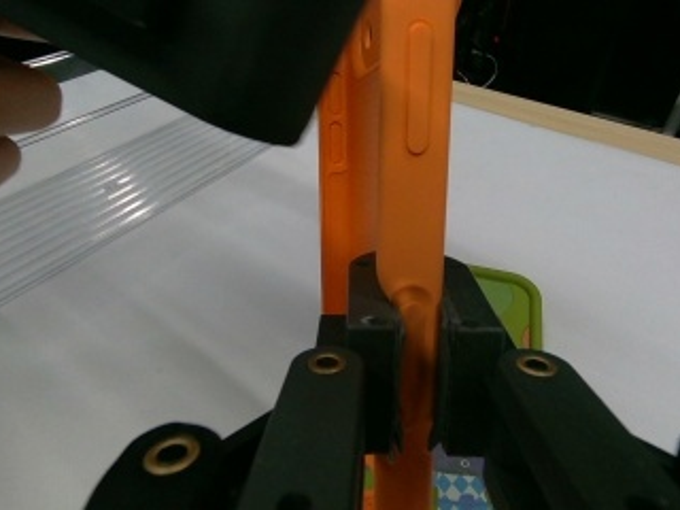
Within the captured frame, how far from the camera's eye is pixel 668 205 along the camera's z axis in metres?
0.29

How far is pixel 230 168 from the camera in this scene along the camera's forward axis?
0.33 m

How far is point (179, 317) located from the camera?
23.0 centimetres

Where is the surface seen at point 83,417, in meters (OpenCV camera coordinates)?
(-0.104, 0.066, 0.192)

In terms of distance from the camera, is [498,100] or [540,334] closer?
[540,334]

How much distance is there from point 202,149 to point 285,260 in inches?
5.60

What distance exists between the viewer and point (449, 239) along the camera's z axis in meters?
0.27

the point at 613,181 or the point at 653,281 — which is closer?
the point at 653,281

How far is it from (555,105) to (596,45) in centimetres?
22.5

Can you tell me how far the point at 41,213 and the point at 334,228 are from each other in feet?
0.81

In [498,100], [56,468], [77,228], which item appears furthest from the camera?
[498,100]

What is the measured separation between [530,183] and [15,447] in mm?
312

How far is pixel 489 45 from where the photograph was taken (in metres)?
1.53

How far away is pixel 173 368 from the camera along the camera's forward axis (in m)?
0.21

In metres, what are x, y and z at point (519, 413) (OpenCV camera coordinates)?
(0.024, 0.021, 0.060)

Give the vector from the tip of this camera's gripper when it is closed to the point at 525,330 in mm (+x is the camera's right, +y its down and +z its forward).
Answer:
(71, 28, 94)

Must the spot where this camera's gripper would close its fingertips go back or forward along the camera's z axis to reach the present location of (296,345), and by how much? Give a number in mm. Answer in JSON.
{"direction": "forward", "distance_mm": 104}

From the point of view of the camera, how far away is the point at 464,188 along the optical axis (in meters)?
0.31

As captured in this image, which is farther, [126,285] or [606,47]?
[606,47]

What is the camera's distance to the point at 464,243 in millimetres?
267

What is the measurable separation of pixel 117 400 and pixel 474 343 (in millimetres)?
176

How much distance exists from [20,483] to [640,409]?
0.803 feet

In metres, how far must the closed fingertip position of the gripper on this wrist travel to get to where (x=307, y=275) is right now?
0.14

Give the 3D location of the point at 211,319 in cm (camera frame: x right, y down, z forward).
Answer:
(-6.2, 3.2, 22.8)

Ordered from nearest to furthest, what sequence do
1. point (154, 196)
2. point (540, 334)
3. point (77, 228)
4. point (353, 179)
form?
point (353, 179) < point (540, 334) < point (77, 228) < point (154, 196)

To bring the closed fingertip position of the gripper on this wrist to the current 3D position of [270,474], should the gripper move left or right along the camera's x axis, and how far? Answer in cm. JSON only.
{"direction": "left", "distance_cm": 2.1}

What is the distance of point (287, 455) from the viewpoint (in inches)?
2.00
